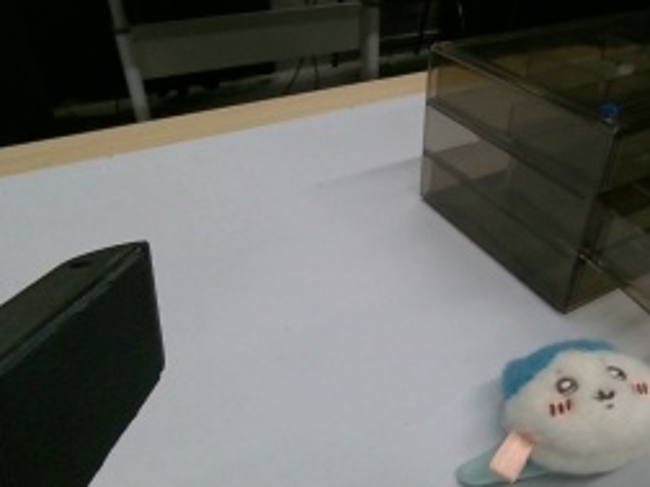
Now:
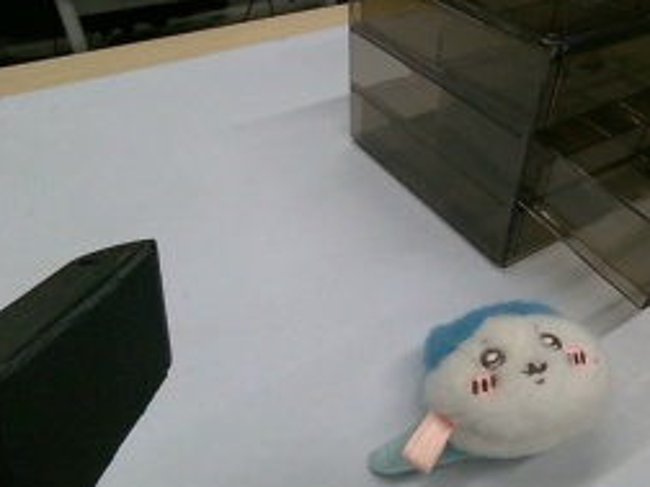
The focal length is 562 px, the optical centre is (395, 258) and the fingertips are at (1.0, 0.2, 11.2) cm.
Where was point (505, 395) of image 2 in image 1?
[579, 417]
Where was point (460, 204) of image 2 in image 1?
[524, 257]
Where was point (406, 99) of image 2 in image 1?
[472, 162]
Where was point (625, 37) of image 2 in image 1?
out of view
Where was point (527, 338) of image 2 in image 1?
[596, 370]
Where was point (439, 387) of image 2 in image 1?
[521, 409]
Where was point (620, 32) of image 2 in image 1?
out of view
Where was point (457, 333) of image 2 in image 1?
[533, 365]
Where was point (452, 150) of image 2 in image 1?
[518, 209]
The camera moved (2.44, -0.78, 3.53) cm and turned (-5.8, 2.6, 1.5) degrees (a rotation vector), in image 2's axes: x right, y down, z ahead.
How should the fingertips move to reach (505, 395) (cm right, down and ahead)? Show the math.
Same point in image 1: (579, 417)
Lens distortion: small
Without the rotation = (579, 417) rotated by (5.8, -2.6, -1.5) degrees = (551, 351)
Parallax in x = 551 - 505 = 46 px
Pixels from centre = 551 - 395 = 156 px
Depth = (focal length × move right - pixels from centre × move ahead) / parallax = (562 × 2.44 - 156 × 3.53) / 46 = (1371.28 - 550.68) / 46 = 820.6 / 46 = 17.8 cm
Right of the camera = (x - centre x) × depth / focal length = (505 - 395) × 17.8 / 562 = 3.5 cm
Down from the camera = (y - centre y) × depth / focal length = (395 - 258) × 17.8 / 562 = 4.3 cm
Offset = (right, down, depth) - fingertips = (3.5, 4.3, 17.8) - (1.0, 0.2, 11.2) = (2.5, 4.1, 6.6) cm
Would the fingertips close on that exact spot? no
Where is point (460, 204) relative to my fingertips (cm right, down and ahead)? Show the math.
Same point in image 1: (524, 257)
Lens distortion: small
Without the rotation = (524, 257) rotated by (5.8, -2.6, -1.5) degrees = (497, 197)
Parallax in x = 497 - 460 = 37 px
Pixels from centre = 497 - 395 = 102 px
Depth = (focal length × move right - pixels from centre × move ahead) / parallax = (562 × 2.44 - 102 × 3.53) / 37 = (1371.28 - 360.06) / 37 = 1011.22 / 37 = 27.3 cm
Right of the camera = (x - centre x) × depth / focal length = (460 - 395) × 27.3 / 562 = 3.2 cm
Down from the camera = (y - centre y) × depth / focal length = (204 - 258) × 27.3 / 562 = -2.6 cm
Offset = (right, down, depth) - fingertips = (3.2, -2.6, 27.3) - (1.0, 0.2, 11.2) = (2.2, -2.8, 16.1) cm
Would the fingertips close on that exact spot? no
